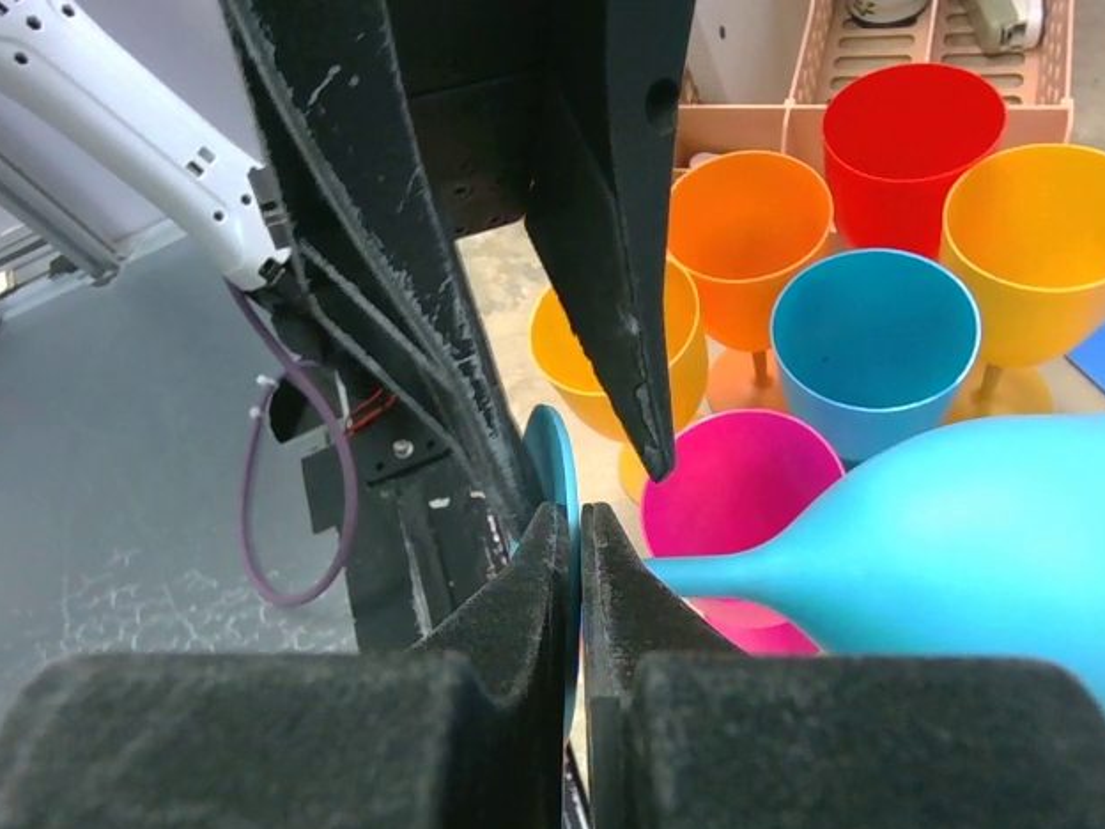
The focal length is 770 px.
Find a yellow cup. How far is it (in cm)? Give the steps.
Location: (1052, 204)
Endpoints: (1046, 144), (1056, 356)
Apparent size = √((1056 - 1046)² + (356 - 144)²) = 212 px
Actual size ≈ 9.6 cm
Depth = focal length · actual size / apparent size = 770 · 9.6 / 212 = 34.9 cm
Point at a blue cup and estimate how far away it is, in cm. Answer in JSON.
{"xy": [875, 328], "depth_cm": 37.1}
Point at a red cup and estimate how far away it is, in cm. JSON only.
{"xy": [916, 119], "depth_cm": 40.3}
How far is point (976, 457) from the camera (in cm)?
17.3
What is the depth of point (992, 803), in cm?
3.1
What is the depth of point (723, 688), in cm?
3.4
